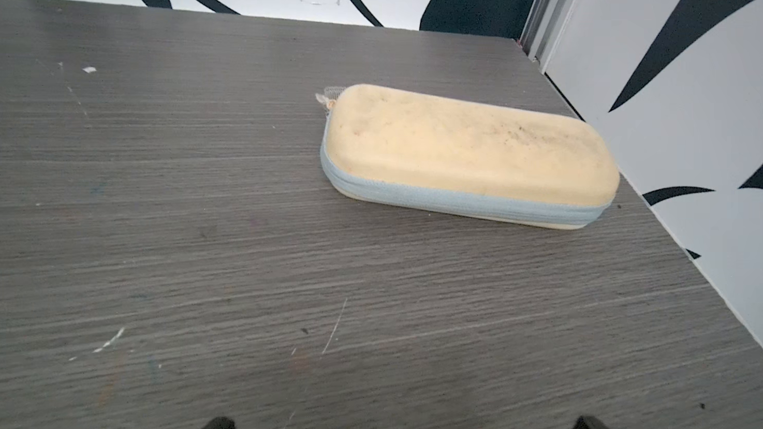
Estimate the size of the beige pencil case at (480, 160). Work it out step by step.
Physical size ≈ 17.5 cm
Edge pixels: (324, 135), (618, 182)
Size in pixels = √((618 − 324)² + (182 − 135)²) = 298 px
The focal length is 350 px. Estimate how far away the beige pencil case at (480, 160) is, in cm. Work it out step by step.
Distance from the camera = focal length × physical size ÷ size in pixels = 350 × 17.5 ÷ 298 = 20.6 cm
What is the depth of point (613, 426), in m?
0.16
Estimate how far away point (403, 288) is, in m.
0.18
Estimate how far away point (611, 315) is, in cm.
19.7
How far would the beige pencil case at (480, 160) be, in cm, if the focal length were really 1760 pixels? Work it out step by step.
Distance from the camera = focal length × physical size ÷ size in pixels = 1760 × 17.5 ÷ 298 = 103.4 cm
